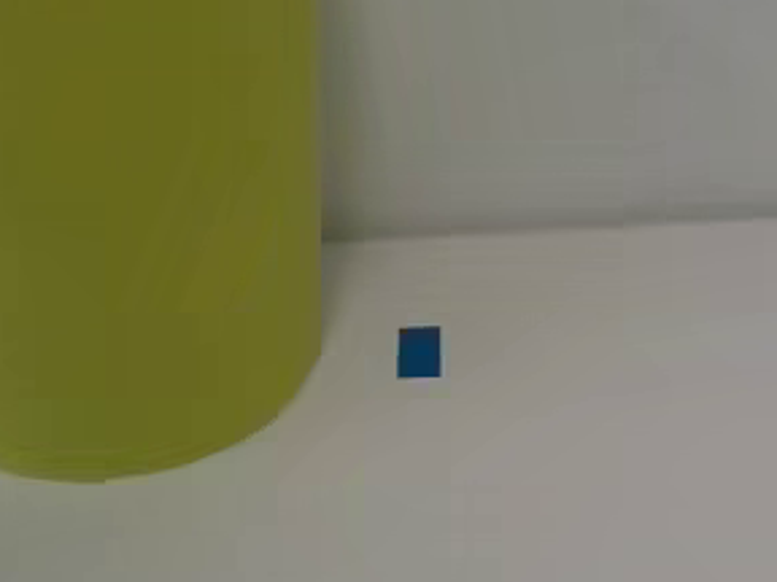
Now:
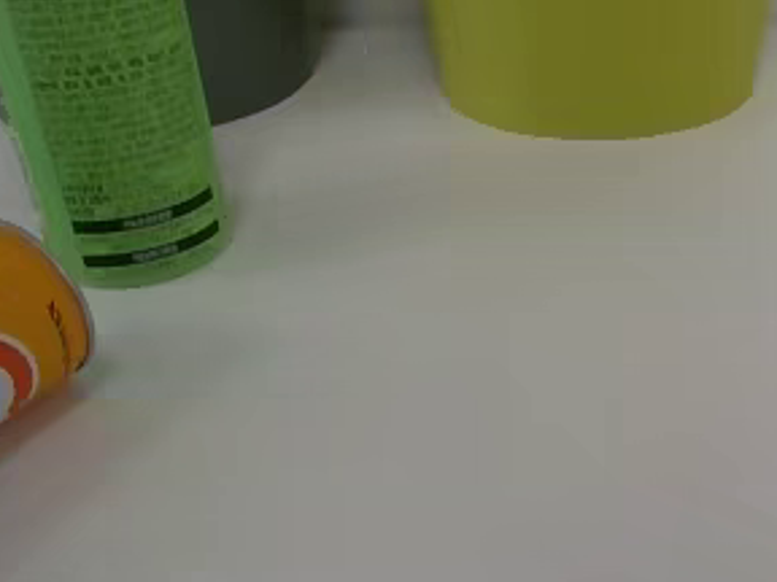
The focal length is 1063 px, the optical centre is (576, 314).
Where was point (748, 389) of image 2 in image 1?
out of view
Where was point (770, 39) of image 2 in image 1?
[358, 265]
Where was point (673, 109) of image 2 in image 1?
[195, 436]
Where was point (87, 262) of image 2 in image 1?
out of view
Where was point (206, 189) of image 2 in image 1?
out of view
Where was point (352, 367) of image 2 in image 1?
out of view
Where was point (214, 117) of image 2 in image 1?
out of view
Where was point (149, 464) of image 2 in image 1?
out of view
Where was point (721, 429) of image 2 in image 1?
out of view
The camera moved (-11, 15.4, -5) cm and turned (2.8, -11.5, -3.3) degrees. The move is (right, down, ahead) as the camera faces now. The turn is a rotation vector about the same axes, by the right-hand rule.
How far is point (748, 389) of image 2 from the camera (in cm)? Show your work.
In image 1: out of view, so can't triangulate
Depth ≈ 31.6 cm
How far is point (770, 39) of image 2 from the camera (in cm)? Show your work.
In image 1: (358, 265)
Lens distortion: small
Corrected for the turn = (358, 265) rotated by (-2.8, 11.5, 3.3) degrees = (576, 311)
Shift in y = 311 - 39 = 272 px
Pixels from centre = 311 - 314 = -3 px
Depth = (focal length × move down - pixels from centre × move ahead) / shift = (1063 × 15.4 - (-3) × (-5)) / 272 = (16370.2 - 15) / 272 = 16355.2 / 272 = 60.1 cm
